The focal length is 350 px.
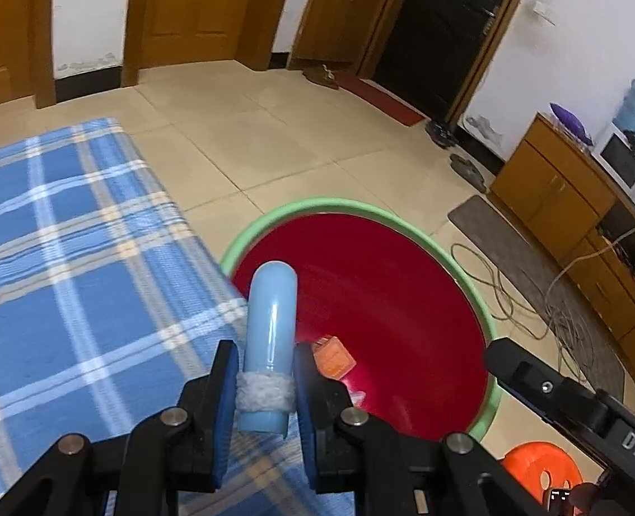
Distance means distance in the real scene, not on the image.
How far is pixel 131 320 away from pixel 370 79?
116.48 inches

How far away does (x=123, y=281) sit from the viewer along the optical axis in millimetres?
179

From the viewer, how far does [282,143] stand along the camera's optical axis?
142.8cm

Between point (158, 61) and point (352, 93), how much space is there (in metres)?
1.28

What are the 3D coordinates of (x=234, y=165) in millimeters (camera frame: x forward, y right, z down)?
(1214, -301, -343)

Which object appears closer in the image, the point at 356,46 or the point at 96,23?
the point at 96,23

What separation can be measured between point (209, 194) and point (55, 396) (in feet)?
3.32

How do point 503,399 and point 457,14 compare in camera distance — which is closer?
point 503,399

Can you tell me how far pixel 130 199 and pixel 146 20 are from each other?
1.83m

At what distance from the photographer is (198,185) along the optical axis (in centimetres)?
108.2

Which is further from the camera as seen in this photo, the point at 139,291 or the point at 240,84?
the point at 240,84

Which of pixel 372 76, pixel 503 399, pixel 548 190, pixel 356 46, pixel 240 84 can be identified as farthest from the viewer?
pixel 372 76

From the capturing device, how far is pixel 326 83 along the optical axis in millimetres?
2103

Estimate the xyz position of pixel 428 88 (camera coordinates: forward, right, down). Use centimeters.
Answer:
(232.3, 88.5, -128.5)

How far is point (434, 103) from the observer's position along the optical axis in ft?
7.66

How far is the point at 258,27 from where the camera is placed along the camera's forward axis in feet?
5.86

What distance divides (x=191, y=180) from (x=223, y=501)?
110.2 cm

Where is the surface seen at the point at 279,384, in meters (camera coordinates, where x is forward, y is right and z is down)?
(0.103, -0.011, 0.040)

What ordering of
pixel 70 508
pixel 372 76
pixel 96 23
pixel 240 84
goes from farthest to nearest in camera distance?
1. pixel 372 76
2. pixel 240 84
3. pixel 96 23
4. pixel 70 508

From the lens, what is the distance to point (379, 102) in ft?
7.37

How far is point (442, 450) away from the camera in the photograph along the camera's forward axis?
0.07 metres

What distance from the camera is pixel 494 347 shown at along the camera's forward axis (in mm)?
150

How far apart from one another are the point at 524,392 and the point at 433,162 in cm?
190.0
